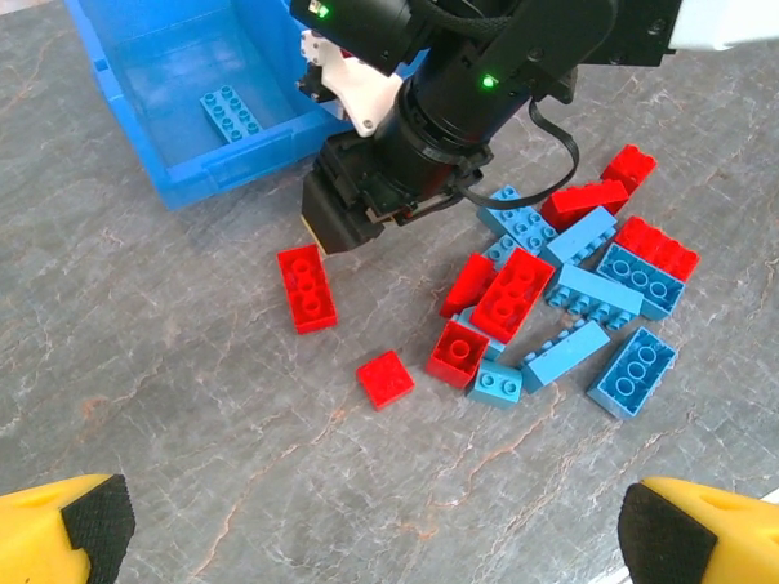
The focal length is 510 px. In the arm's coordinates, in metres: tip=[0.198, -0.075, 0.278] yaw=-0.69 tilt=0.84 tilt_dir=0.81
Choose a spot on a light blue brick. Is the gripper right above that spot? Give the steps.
Light blue brick: at (632, 373)
Spot straight below the gripper: (352, 510)
Gap right in the picture ≈ 0.207 m
Gap up in the picture ≈ 0.095 m
Picture right, in the arm's axes = (cos(yaw), sin(yaw)) = (cos(-0.69), sin(-0.69)) = (0.771, -0.637)
Picture up, in the arm's axes = (-sin(yaw), cos(yaw)) = (0.637, 0.771)
Move = gap right × picture right + gap up × picture up = 0.207 × (0.771, -0.637) + 0.095 × (0.637, 0.771) = (0.220, -0.059) m
Target = tip + move = (0.198, -0.075) + (0.220, -0.059) = (0.418, -0.134) m
Length of the move = √(0.220² + (-0.059)²) = 0.228 m
Lined up (within 0.02 m)? 0.228 ≥ 0.02, so no
